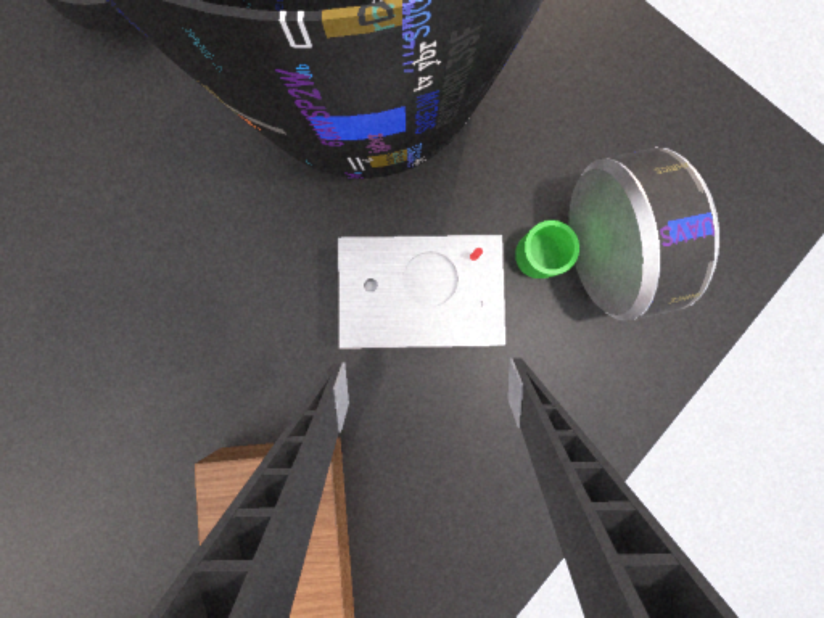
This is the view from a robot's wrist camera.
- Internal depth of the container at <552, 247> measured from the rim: 2.3 centimeters
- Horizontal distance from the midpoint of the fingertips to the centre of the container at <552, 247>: 9.9 centimeters
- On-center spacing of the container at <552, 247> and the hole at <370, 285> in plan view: 10.4 centimeters
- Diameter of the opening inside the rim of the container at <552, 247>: 2.5 centimeters
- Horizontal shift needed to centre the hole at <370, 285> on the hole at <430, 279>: 3.1 centimeters
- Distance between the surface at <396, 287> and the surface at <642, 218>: 11.7 centimeters
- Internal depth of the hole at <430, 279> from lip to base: 0.5 centimeters
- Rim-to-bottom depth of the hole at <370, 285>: 1.0 centimeters
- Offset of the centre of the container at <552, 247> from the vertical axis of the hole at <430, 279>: 7.3 centimeters
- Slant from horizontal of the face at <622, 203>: 89 degrees
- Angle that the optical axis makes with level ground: 87 degrees
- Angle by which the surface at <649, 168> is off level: 38 degrees
